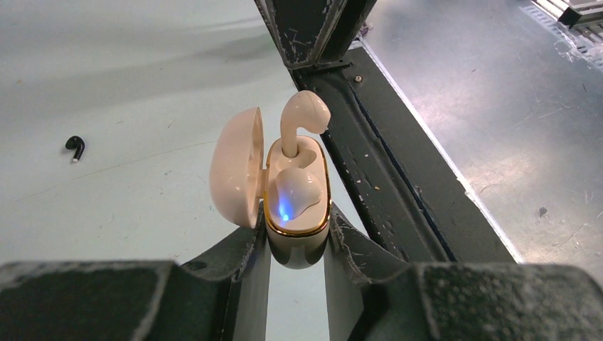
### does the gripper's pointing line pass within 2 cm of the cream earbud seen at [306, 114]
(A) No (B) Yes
(A) No

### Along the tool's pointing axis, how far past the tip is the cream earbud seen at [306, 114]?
1.1 cm

